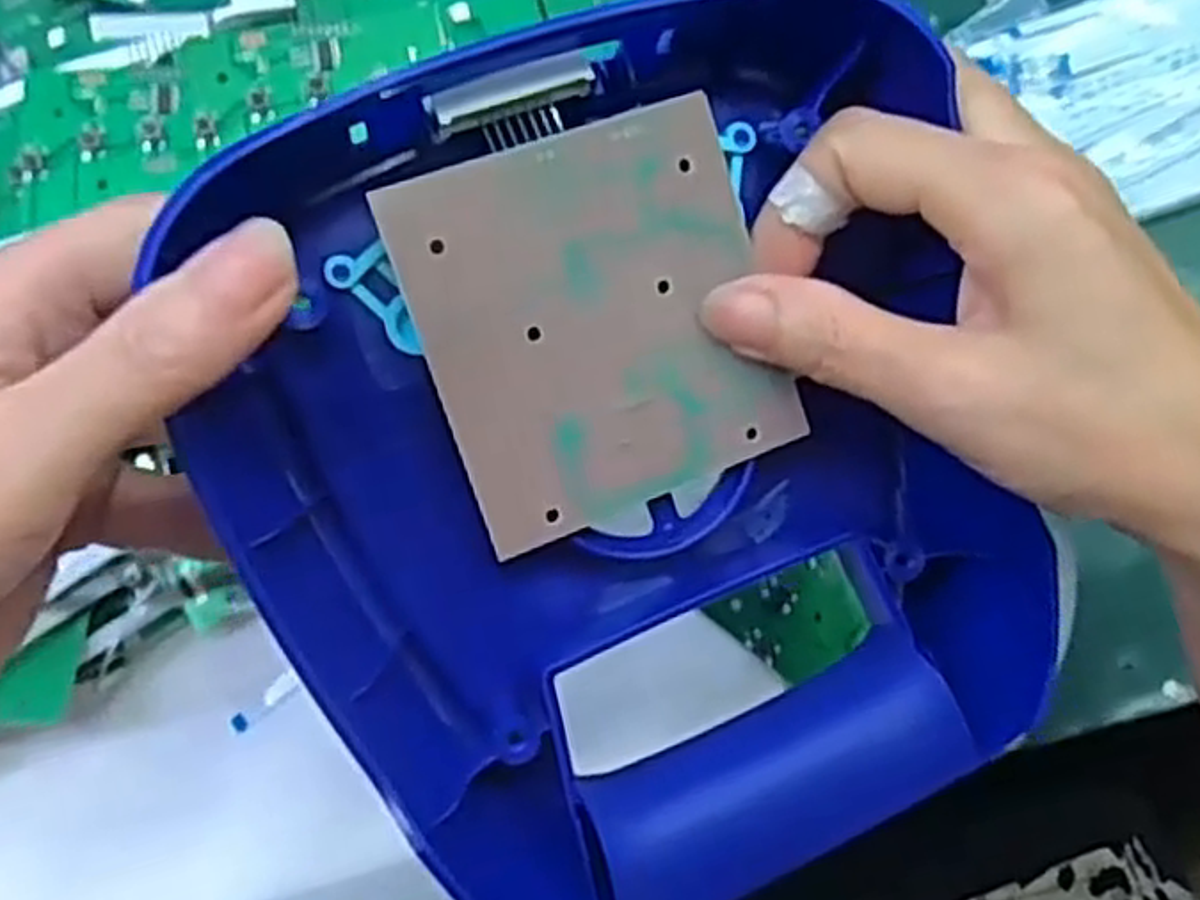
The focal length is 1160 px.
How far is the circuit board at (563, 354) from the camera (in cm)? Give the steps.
Opposite edges: (524, 144), (646, 535)
Physical size ≈ 8.7 cm
Size in the image = √((646 - 524)² + (535 - 144)²) = 410 px
Distance from the camera = focal length · physical size / size in the image = 1160 · 8.7 / 410 = 24.6 cm
